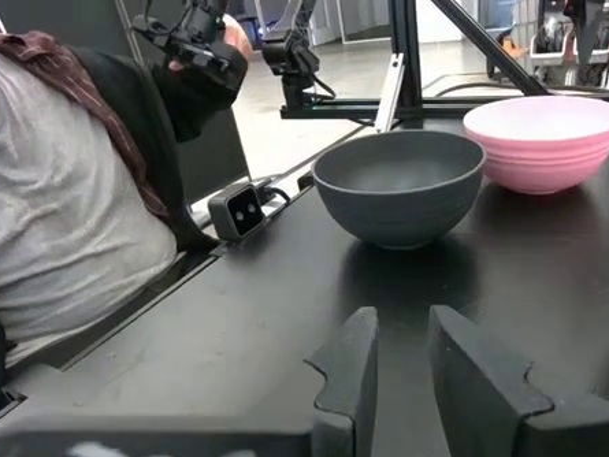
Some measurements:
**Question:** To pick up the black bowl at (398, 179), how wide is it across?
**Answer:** Roughly 0.127 m.

